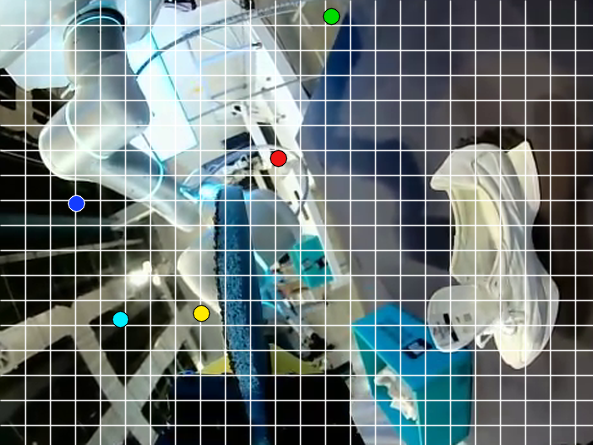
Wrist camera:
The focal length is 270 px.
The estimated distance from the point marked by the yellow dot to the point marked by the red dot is 5.7 meters.
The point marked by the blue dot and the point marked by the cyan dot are 2.9 meters apart.
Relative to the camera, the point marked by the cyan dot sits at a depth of 4.6 meters.
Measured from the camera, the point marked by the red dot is 4.2 meters away.
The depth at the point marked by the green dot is 1.5 meters.
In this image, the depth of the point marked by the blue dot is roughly 4.7 meters.
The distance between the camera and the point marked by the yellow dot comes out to 7.6 meters.
